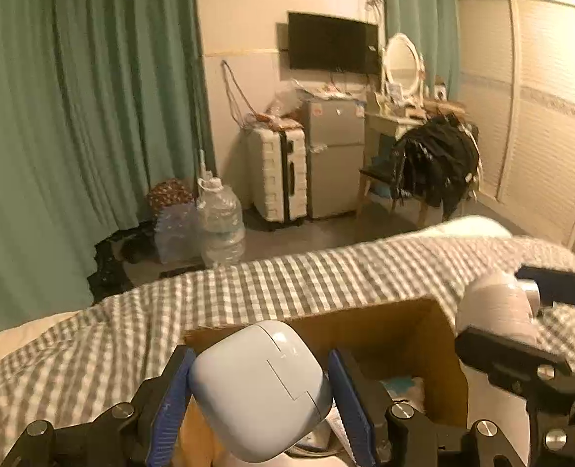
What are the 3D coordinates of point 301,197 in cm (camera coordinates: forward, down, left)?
(184.8, -21.7, -8.7)

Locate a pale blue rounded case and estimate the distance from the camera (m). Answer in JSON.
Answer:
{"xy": [263, 390], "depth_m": 0.088}

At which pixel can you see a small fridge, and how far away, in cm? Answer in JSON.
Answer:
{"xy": [332, 155], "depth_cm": 182.2}

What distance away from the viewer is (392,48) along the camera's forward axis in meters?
1.943

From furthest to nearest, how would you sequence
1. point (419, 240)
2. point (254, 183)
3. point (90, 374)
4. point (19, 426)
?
point (254, 183) > point (419, 240) > point (90, 374) > point (19, 426)

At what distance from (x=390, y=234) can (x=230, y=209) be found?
97.6 centimetres

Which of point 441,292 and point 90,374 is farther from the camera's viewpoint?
point 441,292

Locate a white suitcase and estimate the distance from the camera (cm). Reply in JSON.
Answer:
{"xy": [278, 175], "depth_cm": 172.5}

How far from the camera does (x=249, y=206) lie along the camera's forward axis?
217.6 centimetres

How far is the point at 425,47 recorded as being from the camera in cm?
203.0

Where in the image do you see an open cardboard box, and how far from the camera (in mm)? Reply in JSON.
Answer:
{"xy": [402, 328], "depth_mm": 250}

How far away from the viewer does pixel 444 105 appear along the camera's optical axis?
6.469ft

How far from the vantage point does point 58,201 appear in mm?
1221

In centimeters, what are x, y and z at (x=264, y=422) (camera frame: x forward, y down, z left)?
(8.1, 5.8, 0.6)

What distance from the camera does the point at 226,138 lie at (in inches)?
76.24

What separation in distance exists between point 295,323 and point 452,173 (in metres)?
1.269

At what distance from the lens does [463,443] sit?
5.8 centimetres

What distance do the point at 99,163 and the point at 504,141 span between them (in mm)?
3080

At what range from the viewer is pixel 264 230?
190.8 cm

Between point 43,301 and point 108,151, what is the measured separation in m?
1.173

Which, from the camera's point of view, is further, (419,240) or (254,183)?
(254,183)

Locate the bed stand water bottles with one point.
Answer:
(219, 224)
